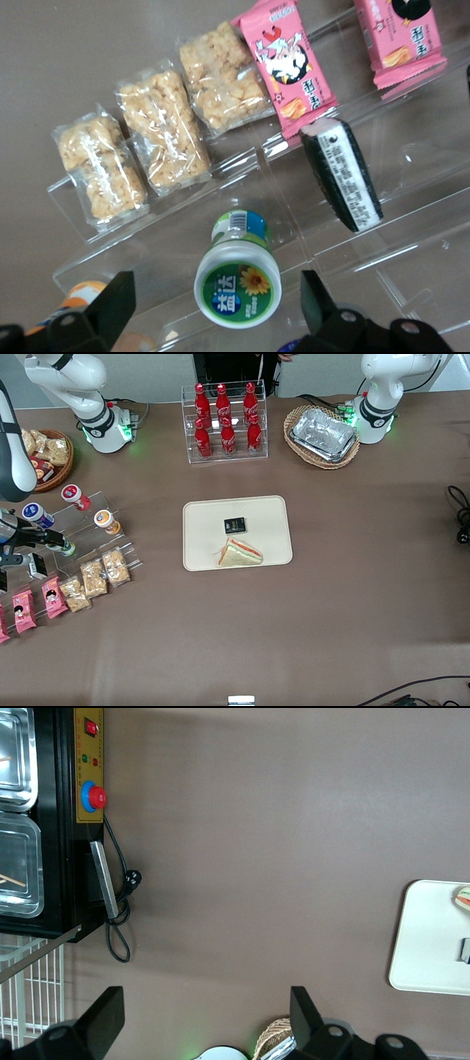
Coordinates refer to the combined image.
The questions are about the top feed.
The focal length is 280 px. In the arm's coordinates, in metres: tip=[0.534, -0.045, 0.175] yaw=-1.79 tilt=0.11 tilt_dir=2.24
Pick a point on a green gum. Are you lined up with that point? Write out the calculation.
Green gum: at (238, 281)
Where the gripper would land: (225, 254)
Error right in the image ≈ 0.008 m
Error up in the image ≈ -0.016 m
Image right, in the arm's axes = (cos(yaw), sin(yaw)) = (cos(-1.79), sin(-1.79)) = (-0.217, -0.976)
Image up, in the arm's axes = (-sin(yaw), cos(yaw)) = (0.976, -0.217)
Move = error right × image right + error up × image up = 0.008 × (-0.217, -0.976) + (-0.016) × (0.976, -0.217) = (-0.017, -0.004) m
Target = tip + move = (0.534, -0.045) + (-0.017, -0.004) = (0.517, -0.049) m
Distance to move = √((-0.017)² + (-0.004)²) = 0.017 m
Lined up (within 0.02 m)? 0.017 < 0.02, so yes
